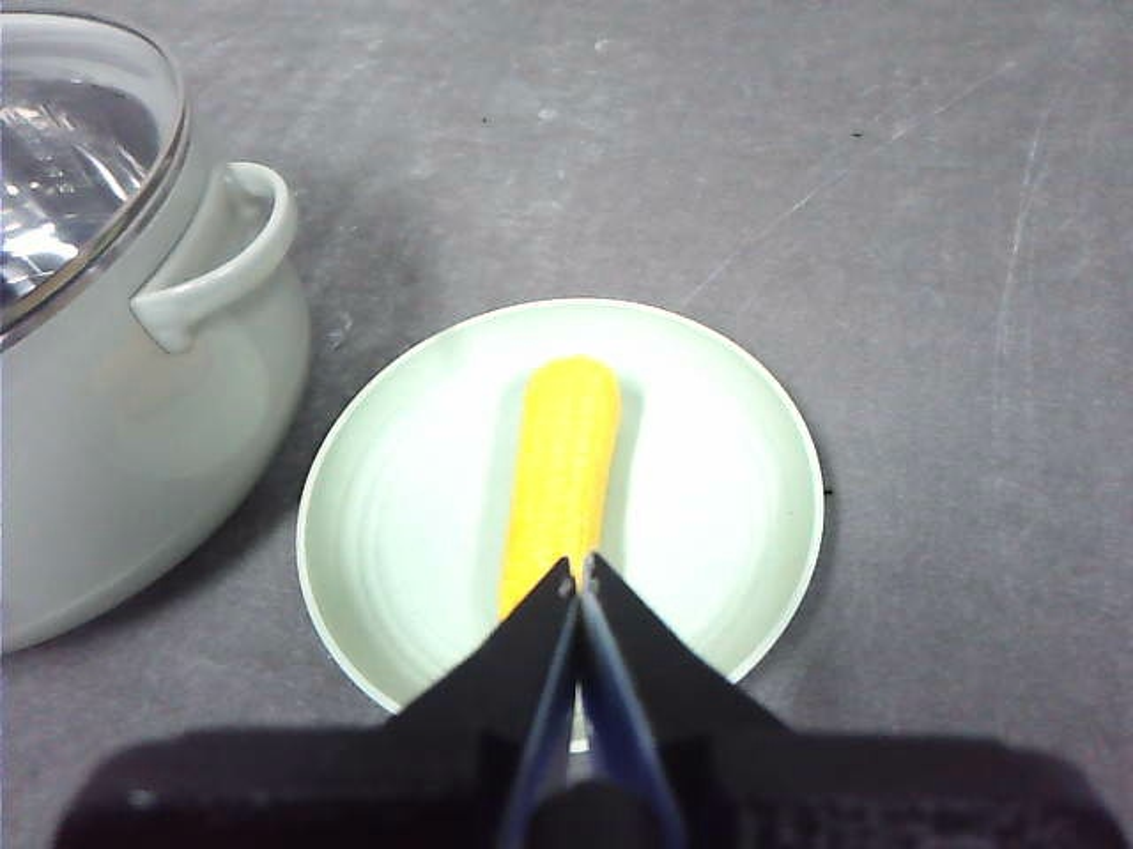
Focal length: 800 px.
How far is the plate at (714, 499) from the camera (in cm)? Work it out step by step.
Physical size ≈ 20.0 cm
Edges: (298, 521), (820, 474)
Size in pixels = √((820 − 298)² + (521 − 474)²) = 524 px
Distance = focal length × physical size / size in pixels = 800 × 20.0 / 524 = 30.5 cm
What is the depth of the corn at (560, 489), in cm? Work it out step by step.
Physical size ≈ 3.5 cm
Edges: (513, 483), (604, 495)
Size in pixels = √((604 − 513)² + (495 − 483)²) = 92 px
Distance = focal length × physical size / size in pixels = 800 × 3.5 / 92 = 30.4 cm
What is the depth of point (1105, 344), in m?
0.35
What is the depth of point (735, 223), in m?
0.43
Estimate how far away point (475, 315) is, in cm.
40.9
